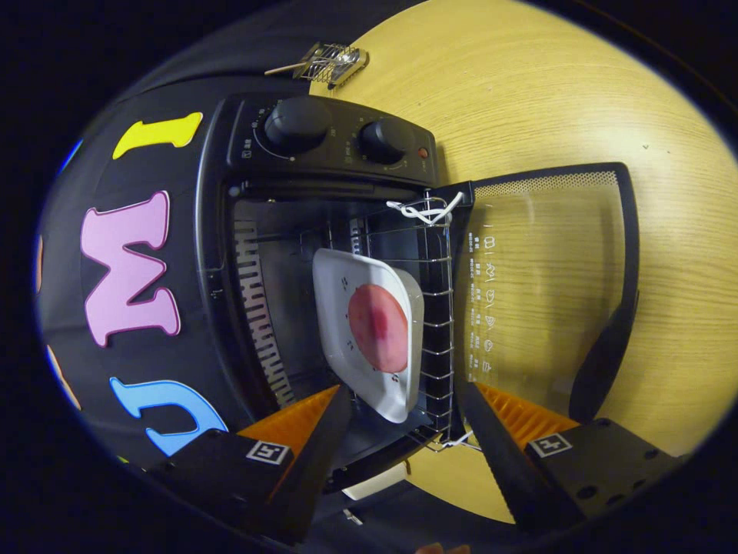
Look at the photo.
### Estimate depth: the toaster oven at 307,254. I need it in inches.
Close to 13.4in.

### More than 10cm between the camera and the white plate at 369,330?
yep

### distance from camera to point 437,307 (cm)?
The camera is 18.8cm from point 437,307.

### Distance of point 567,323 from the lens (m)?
Depth: 0.137m.

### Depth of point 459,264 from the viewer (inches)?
The depth is 8.2in.

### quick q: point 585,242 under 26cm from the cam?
yep

